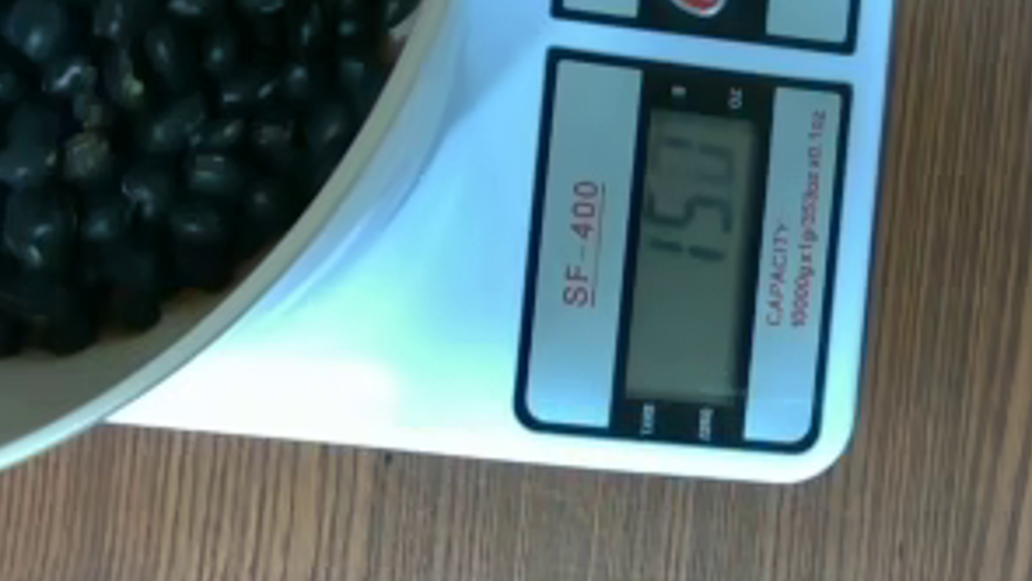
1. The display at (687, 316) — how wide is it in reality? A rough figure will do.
2 cm
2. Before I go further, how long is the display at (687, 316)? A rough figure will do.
5 cm
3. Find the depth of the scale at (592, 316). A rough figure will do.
20 cm
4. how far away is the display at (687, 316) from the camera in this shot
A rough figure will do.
20 cm
